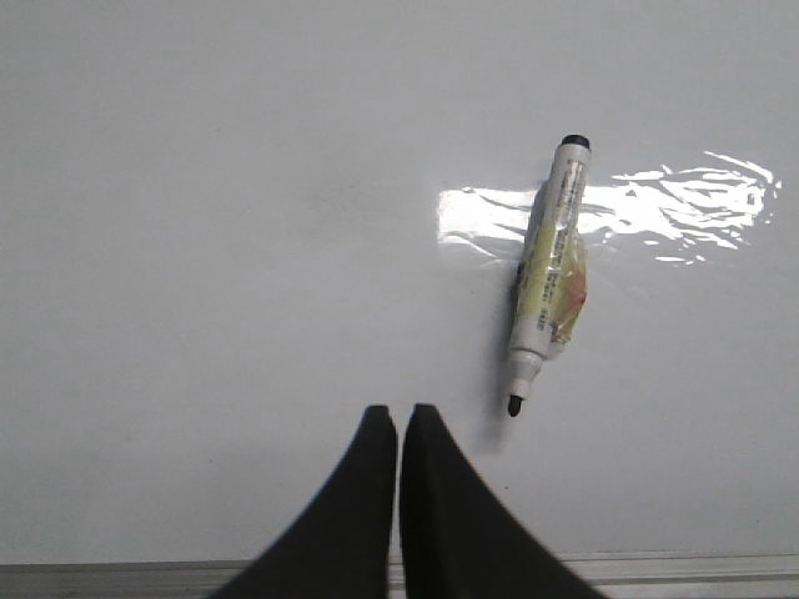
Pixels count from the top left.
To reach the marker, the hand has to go right.
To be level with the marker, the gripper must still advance 13.9 cm.
